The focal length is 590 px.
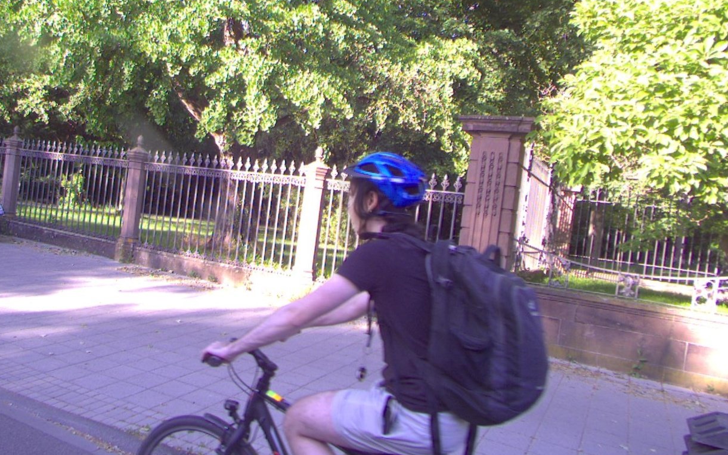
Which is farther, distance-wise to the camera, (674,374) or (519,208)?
(519,208)

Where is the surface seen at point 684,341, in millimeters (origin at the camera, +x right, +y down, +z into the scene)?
(3394, 1178, 6871)

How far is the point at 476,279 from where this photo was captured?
170cm

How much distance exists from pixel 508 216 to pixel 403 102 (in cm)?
390

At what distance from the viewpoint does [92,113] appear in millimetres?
28681

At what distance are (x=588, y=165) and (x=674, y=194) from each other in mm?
757

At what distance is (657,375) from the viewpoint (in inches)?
274

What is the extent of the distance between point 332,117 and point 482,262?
12.9 meters

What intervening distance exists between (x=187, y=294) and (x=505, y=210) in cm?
445

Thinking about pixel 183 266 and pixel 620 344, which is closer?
pixel 620 344

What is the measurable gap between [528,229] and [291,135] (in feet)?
48.5

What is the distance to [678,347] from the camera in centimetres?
690

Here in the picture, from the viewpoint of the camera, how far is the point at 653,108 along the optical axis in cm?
574

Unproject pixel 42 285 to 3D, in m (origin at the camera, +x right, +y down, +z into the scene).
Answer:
(-4.46, 0.78, 7.63)

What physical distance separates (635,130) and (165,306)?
5.60 m

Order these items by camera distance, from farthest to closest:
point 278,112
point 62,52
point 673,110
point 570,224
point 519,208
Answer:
1. point 570,224
2. point 62,52
3. point 278,112
4. point 519,208
5. point 673,110

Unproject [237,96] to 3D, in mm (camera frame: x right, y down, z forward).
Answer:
(-2175, -2152, 9824)

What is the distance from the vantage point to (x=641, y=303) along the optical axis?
8.58m

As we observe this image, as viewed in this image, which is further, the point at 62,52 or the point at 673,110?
the point at 62,52

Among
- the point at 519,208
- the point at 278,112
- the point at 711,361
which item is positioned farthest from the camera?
the point at 278,112

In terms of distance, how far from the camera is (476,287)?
5.62ft

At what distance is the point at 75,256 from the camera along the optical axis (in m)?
10.1

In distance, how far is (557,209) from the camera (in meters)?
14.2
